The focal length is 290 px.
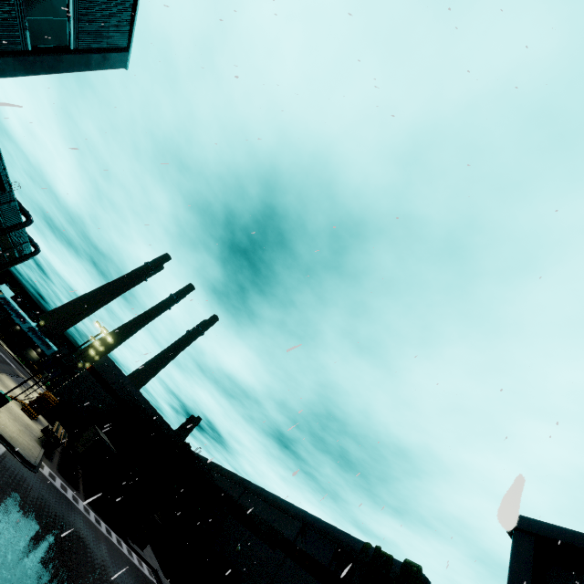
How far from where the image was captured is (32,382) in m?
65.6

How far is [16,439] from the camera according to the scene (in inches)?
913

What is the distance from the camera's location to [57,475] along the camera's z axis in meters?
26.3

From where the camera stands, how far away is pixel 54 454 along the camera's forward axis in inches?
1235

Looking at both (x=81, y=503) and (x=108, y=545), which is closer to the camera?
(x=108, y=545)

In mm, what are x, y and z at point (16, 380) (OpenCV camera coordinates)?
(-45078, 14577, 47844)

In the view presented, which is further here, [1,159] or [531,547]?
[1,159]

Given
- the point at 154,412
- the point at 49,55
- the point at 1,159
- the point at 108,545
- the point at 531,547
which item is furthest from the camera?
the point at 154,412

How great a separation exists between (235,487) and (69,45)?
41.2 metres

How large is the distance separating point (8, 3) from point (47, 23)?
1.46m

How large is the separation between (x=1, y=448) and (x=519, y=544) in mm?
32635

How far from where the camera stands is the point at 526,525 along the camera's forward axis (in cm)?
1611

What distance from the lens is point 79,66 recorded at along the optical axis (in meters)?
12.8

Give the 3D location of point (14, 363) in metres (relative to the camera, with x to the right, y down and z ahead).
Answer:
(-65.06, 16.77, 68.38)

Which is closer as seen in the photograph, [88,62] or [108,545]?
[88,62]

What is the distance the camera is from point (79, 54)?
12.4 metres

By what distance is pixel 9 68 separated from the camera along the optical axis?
11172 millimetres

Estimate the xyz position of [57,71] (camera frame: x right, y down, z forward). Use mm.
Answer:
(-9976, -9392, 12445)

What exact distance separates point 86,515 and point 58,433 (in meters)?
10.0

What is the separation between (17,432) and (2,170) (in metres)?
31.0

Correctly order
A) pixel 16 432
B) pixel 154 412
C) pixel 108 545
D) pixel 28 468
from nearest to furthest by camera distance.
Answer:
1. pixel 28 468
2. pixel 108 545
3. pixel 16 432
4. pixel 154 412

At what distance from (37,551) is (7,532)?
1887 mm

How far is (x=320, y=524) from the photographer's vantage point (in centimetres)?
2411
